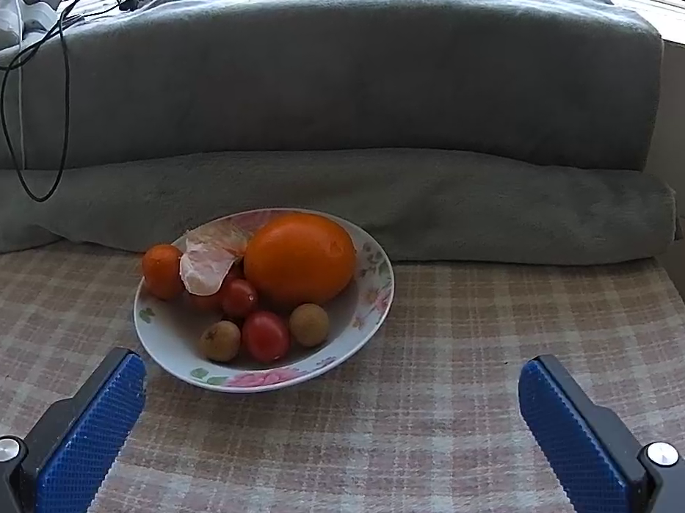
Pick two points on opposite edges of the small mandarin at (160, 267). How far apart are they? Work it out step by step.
Actual size ≈ 3.8 cm
Edges: (159, 244), (163, 300)
Apparent size = √((163 − 159)² + (300 − 244)²) = 56 px
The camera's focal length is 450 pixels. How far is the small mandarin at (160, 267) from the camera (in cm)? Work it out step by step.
Distance from the camera = focal length × actual size / apparent size = 450 × 3.8 / 56 = 30.5 cm
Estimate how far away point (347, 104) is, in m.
0.350
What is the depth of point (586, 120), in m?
0.325
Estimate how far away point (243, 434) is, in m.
0.242
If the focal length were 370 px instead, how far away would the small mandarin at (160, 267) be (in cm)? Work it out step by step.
Distance from the camera = focal length × actual size / apparent size = 370 × 3.8 / 56 = 25.1 cm
